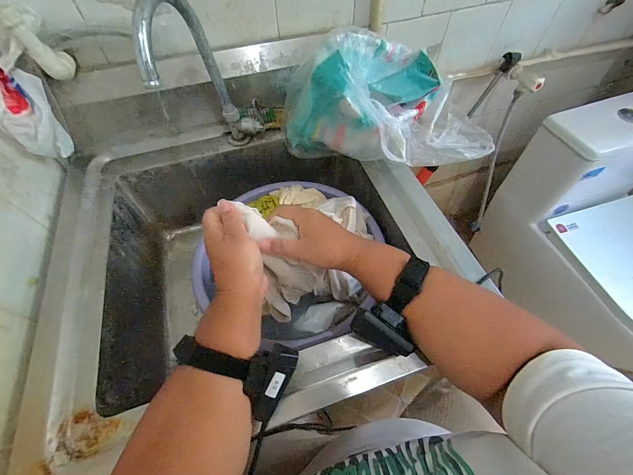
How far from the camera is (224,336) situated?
292mm

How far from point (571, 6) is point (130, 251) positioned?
1.08 m

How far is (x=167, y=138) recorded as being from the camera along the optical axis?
22.50 inches

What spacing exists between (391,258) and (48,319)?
1.441ft

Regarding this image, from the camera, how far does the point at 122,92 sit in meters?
0.50

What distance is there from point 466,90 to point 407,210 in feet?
1.69

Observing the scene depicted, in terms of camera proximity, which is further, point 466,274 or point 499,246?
point 499,246

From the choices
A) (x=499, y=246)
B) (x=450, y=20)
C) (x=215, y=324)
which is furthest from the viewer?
(x=499, y=246)

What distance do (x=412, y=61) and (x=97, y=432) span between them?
2.203 feet

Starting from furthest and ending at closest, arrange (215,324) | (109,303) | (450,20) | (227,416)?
(450,20) → (109,303) → (215,324) → (227,416)

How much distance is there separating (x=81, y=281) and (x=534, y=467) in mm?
546

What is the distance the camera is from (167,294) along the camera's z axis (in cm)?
58.3

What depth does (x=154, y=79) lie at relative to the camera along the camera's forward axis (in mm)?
322

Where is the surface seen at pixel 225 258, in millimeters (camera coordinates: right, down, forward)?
(-100, 23, 314)

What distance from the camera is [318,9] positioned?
52.1 cm

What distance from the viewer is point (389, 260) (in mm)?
328

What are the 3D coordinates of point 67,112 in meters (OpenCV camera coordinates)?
(-0.416, -0.208, 0.478)

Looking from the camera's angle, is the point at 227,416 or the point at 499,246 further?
the point at 499,246

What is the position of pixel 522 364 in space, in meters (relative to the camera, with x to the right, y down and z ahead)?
(0.195, 0.120, 0.271)

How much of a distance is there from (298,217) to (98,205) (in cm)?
36.4

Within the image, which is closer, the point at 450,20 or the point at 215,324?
the point at 215,324

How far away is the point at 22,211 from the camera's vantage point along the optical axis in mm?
414

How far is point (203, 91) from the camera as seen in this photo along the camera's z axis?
53.1 centimetres
